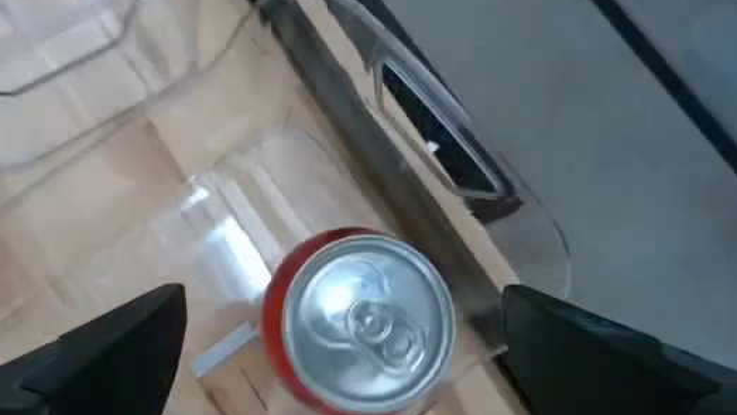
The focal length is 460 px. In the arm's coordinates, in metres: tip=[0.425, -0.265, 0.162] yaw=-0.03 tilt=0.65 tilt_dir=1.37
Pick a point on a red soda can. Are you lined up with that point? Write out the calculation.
Red soda can: pixel (357, 325)
Going straight down, the gripper lands at: (325, 316)
Offset right in the image: about 0.009 m
Offset up in the image: about -0.003 m
Image right, in the arm's axes = (cos(yaw), sin(yaw)) = (cos(-0.03), sin(-0.03)) = (1.000, -0.030)
Image up, in the arm's axes = (-sin(yaw), cos(yaw)) = (0.030, 1.000)
Move = offset right * image right + offset up * image up = 0.009 * (1.000, -0.030) + (-0.003) * (0.030, 1.000) = (0.009, -0.003) m
New position = tip + move = (0.425, -0.265) + (0.009, -0.003) = (0.434, -0.268) m
Length of the move = sqrt(0.009^2 + (-0.003)^2) = 0.009 m
Lined up (within 0.02 m)? 0.009 < 0.02, so yes
